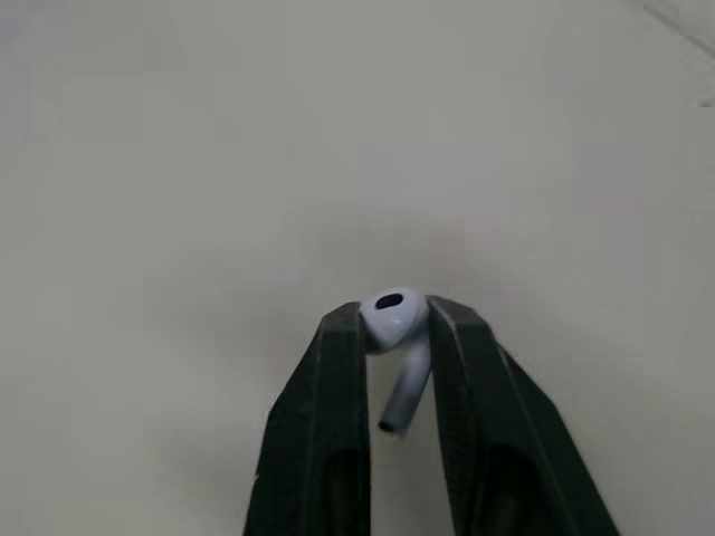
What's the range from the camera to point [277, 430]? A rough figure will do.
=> 6 centimetres
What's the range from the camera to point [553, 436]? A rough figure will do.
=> 6 centimetres
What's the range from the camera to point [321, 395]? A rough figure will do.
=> 7 centimetres
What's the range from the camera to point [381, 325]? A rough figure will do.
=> 9 centimetres
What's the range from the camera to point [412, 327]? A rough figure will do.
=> 9 centimetres
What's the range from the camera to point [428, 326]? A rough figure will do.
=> 9 centimetres
